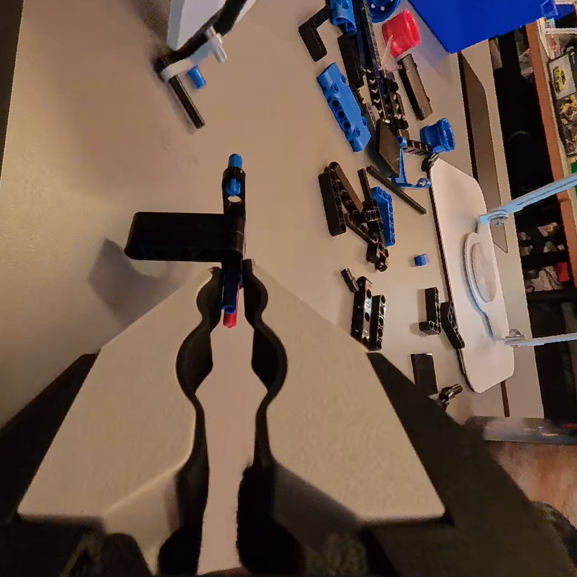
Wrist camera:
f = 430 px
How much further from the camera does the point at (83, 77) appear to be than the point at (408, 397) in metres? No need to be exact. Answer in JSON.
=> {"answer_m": 0.07}
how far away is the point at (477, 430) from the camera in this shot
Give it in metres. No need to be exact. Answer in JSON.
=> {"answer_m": 0.36}
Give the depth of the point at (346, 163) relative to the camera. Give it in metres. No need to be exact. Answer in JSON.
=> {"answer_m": 0.31}
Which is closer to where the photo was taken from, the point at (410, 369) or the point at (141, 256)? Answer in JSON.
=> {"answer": "point at (141, 256)"}
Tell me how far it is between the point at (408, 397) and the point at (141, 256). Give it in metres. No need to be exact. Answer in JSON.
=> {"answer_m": 0.10}
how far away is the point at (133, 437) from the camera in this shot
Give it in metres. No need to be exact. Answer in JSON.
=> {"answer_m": 0.07}
